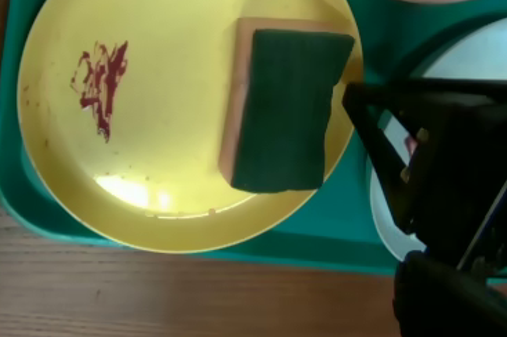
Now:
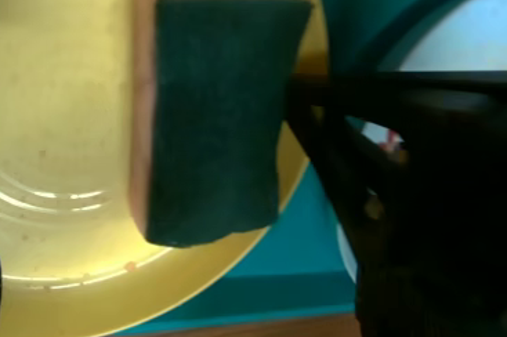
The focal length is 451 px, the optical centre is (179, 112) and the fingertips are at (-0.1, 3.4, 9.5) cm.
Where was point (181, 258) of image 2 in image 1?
[247, 210]
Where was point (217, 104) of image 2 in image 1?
[286, 100]
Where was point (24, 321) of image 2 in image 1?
[140, 234]
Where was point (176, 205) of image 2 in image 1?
[254, 163]
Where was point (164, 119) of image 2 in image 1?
[252, 107]
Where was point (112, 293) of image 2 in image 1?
[198, 226]
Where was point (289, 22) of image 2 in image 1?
[337, 50]
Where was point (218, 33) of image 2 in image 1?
[291, 54]
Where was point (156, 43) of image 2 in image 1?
[251, 58]
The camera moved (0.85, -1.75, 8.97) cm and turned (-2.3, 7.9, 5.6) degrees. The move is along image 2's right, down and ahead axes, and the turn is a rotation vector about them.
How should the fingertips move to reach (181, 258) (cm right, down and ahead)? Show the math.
Match in image 1: (247, 210)
Lens distortion: small
Without the rotation = (247, 210) rotated by (2.3, -7.9, -5.6) degrees = (192, 186)
Disparity in y = 186 − 258 = -72 px
Pixels from centre = 186 − 112 = 74 px
Depth = (focal length × move down − pixels from centre × move ahead) ÷ disparity = (451 × (-1.75) − 74 × 8.97) ÷ (-72) = (-789.25 − 663.78) ÷ (-72) = -1453.03 ÷ (-72) = 20.2 cm
Right of the camera = (x − centre x) × depth ÷ focal length = (181 − 179) × 20.2 ÷ 451 = 0.1 cm
Down from the camera = (y − centre y) × depth ÷ focal length = (258 − 112) × 20.2 ÷ 451 = 6.5 cm
From the fingertips = (right, down, depth) − fingertips = (0.1, 6.5, 20.2) − (-0.1, 3.4, 9.5) = (0.2, 3.1, 10.7) cm
Would the fingertips close on that exact spot? no
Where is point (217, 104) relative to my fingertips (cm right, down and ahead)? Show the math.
Match in image 1: (286, 100)
Lens distortion: small
Without the rotation = (286, 100) rotated by (2.3, -7.9, -5.6) degrees = (220, 75)
Disparity in y = 75 − 104 = -29 px
Pixels from centre = 75 − 112 = -37 px
Depth = (focal length × move down − pixels from centre × move ahead) ÷ disparity = (451 × (-1.75) − (-37) × 8.97) ÷ (-29) = (-789.25 − (-331.89)) ÷ (-29) = -457.36 ÷ (-29) = 15.8 cm
Right of the camera = (x − centre x) × depth ÷ focal length = (217 − 179) × 15.8 ÷ 451 = 1.3 cm
Down from the camera = (y − centre y) × depth ÷ focal length = (104 − 112) × 15.8 ÷ 451 = -0.3 cm
From the fingertips = (right, down, depth) − fingertips = (1.3, -0.3, 15.8) − (-0.1, 3.4, 9.5) = (1.4, -3.7, 6.3) cm
Would the fingertips close on that exact spot? no
